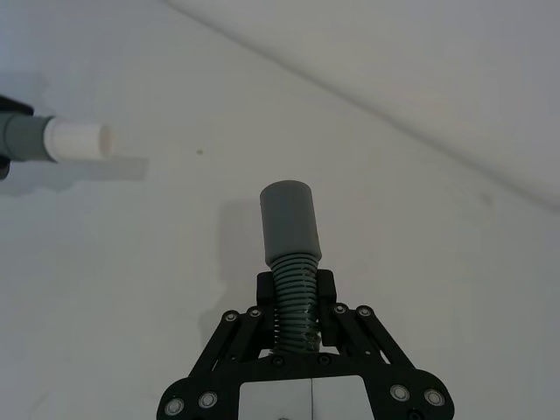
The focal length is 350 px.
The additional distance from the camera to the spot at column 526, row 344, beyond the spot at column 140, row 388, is 6 cm.
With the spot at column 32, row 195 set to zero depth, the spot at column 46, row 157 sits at -7 cm.
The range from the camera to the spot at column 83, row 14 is 37 cm.
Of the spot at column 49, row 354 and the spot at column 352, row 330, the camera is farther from the spot at column 49, row 354.
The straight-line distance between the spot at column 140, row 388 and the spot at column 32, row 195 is 16 cm.
